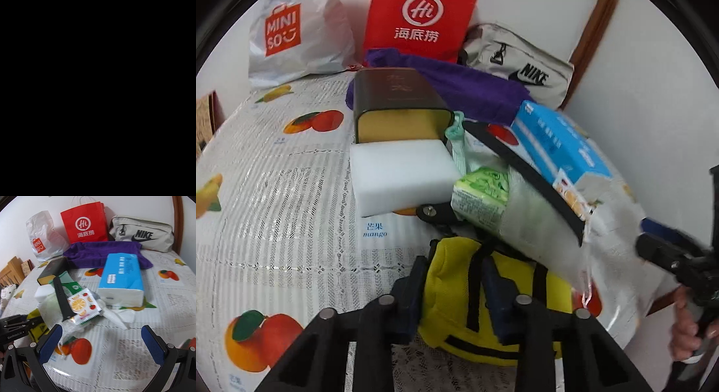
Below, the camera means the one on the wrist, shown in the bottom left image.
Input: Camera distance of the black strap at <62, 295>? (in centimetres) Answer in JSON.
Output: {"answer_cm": 18.5}
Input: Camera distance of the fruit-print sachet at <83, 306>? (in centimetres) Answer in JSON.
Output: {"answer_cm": 17.4}
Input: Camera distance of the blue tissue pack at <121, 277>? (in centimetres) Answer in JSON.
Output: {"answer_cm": 17.7}
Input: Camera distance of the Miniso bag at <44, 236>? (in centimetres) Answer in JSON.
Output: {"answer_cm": 34.8}
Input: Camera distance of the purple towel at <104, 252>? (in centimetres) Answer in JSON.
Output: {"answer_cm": 39.9}
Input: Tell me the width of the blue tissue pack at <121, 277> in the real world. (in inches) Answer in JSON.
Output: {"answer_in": 3.3}
